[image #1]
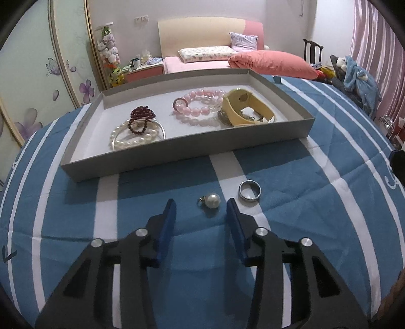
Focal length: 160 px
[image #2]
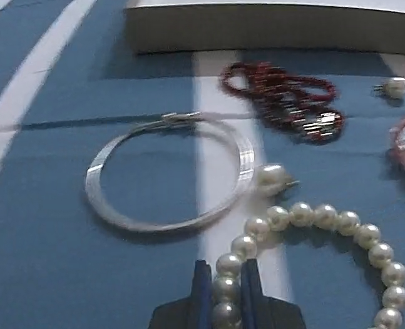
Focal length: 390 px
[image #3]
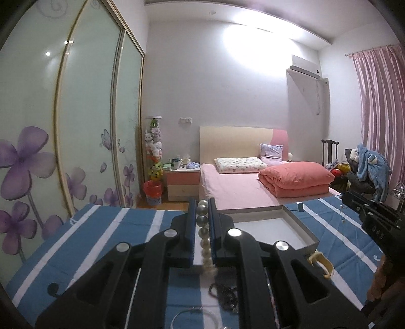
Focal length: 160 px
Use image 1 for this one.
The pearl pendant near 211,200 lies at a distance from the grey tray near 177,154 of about 6.0 cm.
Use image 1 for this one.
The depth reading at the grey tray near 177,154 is 15.6 cm.
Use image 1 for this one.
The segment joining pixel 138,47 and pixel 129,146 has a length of 209.5 cm.
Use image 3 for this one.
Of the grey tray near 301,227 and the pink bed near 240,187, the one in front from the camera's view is the grey tray.
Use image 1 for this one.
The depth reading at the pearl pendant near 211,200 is 12.6 cm.
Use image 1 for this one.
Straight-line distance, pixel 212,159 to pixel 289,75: 124.9 cm.
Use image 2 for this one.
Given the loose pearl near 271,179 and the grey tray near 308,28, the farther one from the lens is the grey tray.
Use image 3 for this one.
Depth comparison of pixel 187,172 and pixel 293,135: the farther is pixel 293,135.
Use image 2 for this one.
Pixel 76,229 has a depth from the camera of 14.9 cm.
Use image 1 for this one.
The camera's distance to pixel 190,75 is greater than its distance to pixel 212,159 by 11.2 cm.
